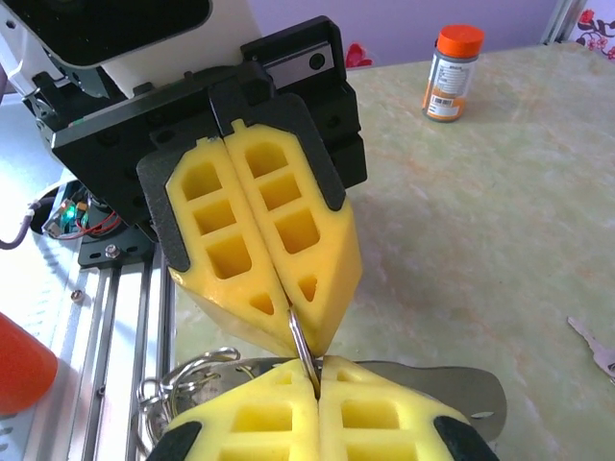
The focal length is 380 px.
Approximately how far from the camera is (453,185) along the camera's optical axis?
42.7 cm

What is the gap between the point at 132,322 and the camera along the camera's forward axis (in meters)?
0.33

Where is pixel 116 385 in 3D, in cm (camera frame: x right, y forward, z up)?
(-15.2, 29.1, -12.1)

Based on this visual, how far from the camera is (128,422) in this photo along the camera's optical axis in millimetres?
274

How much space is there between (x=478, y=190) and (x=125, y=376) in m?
0.39

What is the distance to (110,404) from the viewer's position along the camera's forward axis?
0.924ft

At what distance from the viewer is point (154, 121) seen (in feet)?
0.39

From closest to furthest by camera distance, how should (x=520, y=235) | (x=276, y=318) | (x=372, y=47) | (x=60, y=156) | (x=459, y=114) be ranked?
(x=276, y=318) → (x=60, y=156) → (x=520, y=235) → (x=459, y=114) → (x=372, y=47)

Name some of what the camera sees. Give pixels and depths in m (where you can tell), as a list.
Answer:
- flat metal tag (460, 382): 0.281 m
- keyring (303, 348)

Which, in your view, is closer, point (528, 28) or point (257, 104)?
point (257, 104)

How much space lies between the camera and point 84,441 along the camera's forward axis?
265mm

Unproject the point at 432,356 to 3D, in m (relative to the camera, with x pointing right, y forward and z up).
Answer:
(0.098, 0.298, -0.100)

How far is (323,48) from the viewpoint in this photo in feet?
0.42

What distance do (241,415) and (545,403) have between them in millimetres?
289

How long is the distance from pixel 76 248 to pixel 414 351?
1.120ft

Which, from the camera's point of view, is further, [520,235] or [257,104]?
[520,235]

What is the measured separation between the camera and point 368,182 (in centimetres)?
43.5

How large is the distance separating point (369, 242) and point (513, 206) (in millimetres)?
168
